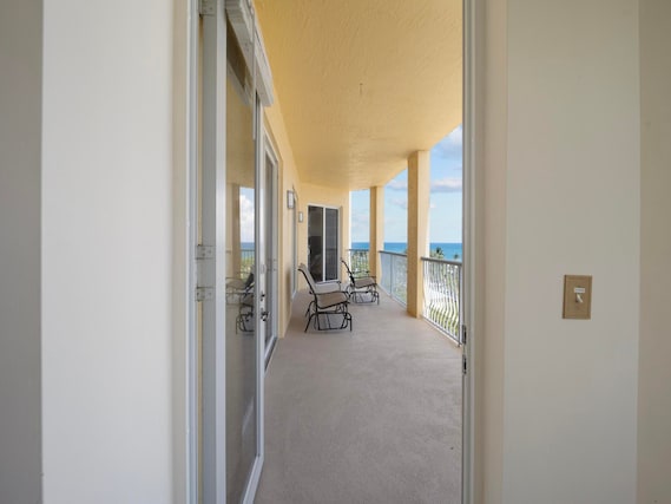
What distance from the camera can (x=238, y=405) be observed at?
52.7 inches

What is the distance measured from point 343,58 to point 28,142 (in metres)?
2.40

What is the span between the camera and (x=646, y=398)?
2.72 feet

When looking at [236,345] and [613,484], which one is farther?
[236,345]

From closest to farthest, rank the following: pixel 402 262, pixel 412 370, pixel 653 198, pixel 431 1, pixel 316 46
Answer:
pixel 653 198 < pixel 431 1 < pixel 316 46 < pixel 412 370 < pixel 402 262

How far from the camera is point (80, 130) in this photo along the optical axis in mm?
495

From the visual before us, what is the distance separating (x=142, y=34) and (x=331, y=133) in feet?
12.1

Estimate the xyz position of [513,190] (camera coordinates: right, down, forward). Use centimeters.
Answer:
(48, -17, 82)

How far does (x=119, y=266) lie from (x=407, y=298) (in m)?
5.02

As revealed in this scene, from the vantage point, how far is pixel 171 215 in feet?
2.62

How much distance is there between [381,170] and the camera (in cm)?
617

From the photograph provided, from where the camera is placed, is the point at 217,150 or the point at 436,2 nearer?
the point at 217,150

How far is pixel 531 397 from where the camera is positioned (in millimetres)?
837

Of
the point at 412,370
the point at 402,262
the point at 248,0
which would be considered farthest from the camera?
the point at 402,262

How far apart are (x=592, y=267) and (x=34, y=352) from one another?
1183mm

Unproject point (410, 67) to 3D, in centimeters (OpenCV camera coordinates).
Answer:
(61, -148, 248)

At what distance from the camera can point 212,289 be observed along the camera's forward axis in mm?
913

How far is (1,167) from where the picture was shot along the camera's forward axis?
1.41 ft

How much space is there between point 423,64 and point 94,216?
2605mm

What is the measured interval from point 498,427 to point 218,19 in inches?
57.5

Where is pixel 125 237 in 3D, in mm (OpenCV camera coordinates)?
(-403, -27, 617)

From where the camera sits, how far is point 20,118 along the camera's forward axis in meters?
0.43
